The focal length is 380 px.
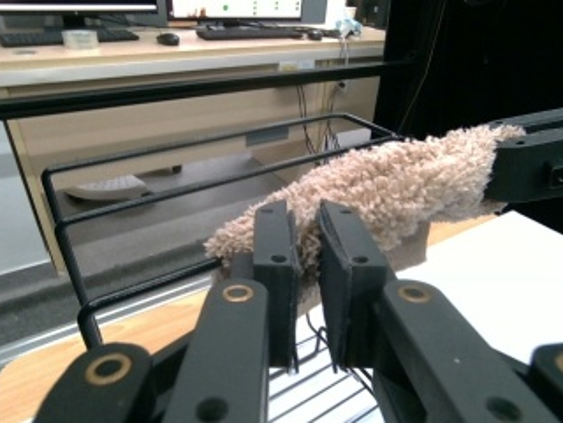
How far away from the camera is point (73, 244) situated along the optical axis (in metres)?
1.497

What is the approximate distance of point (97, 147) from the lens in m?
1.258

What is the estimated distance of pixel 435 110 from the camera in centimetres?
155.6

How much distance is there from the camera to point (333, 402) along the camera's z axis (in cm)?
36.9

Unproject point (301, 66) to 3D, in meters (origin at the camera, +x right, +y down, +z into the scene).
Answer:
(0.078, -0.578, 1.525)

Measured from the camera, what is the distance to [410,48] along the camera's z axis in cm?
141.4

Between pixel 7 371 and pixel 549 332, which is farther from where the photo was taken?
pixel 549 332

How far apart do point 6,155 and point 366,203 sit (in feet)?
4.206

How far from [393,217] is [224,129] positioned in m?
1.439

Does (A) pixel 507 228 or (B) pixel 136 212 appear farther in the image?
(B) pixel 136 212

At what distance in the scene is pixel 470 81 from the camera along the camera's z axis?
1.483 m

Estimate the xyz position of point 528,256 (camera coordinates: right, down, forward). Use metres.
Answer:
(0.374, 0.068, 0.593)

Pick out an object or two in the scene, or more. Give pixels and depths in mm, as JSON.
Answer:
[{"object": "cloth", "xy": [384, 185], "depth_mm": 124}]

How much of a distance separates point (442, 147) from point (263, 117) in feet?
4.852

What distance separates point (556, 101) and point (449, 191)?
1.447 meters

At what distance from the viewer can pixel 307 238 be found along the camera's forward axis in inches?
3.97

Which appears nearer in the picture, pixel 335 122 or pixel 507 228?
pixel 507 228

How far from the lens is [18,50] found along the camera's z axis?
3.590 ft
